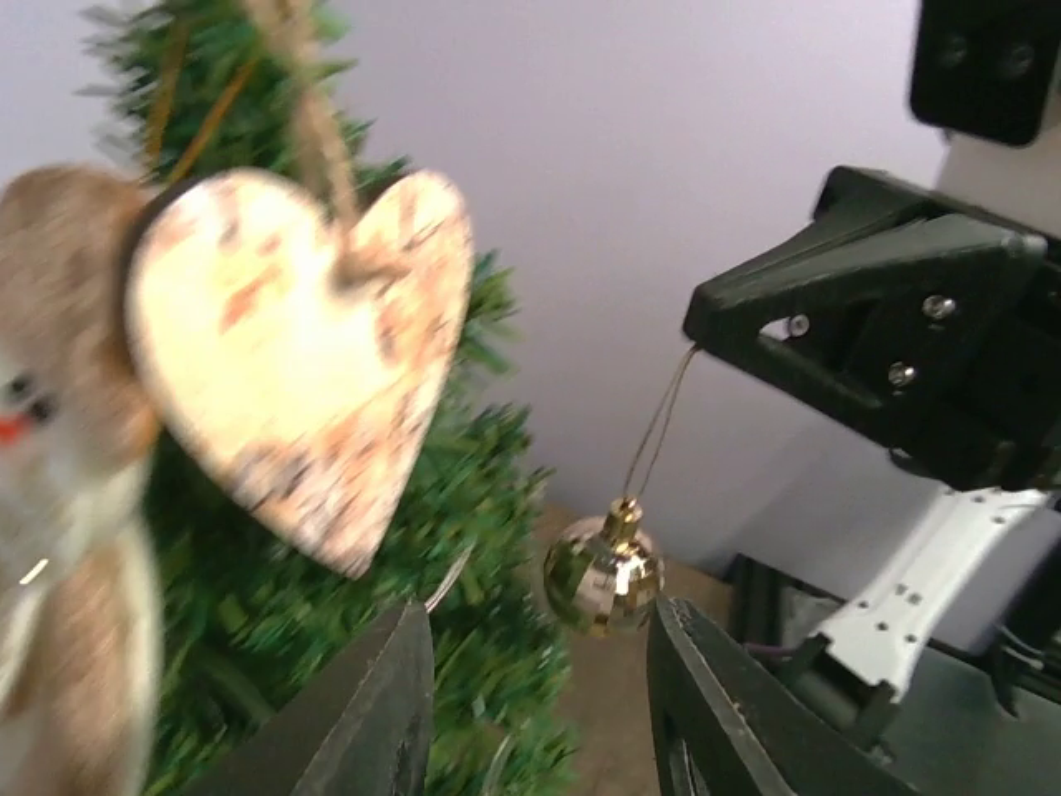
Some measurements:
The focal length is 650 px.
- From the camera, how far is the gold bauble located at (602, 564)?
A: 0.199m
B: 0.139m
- A
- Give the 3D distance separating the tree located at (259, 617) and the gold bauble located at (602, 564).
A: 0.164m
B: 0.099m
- B
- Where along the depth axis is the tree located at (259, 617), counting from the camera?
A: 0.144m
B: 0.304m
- A
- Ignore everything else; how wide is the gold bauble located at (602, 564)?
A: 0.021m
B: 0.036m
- B
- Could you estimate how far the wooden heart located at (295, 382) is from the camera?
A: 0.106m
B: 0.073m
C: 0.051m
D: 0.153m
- A
